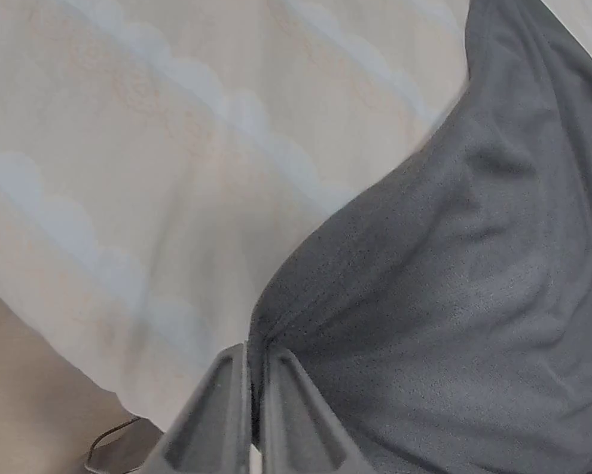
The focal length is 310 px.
(1) Compute the depth of point 70,311 in camera coordinates.
Solution: 9.7 cm.
(2) Compute the depth of point 316,115 in camera coordinates.
Solution: 12.7 cm.
(3) Compute the depth of point 48,260 in camera coordinates.
Solution: 9.3 cm.
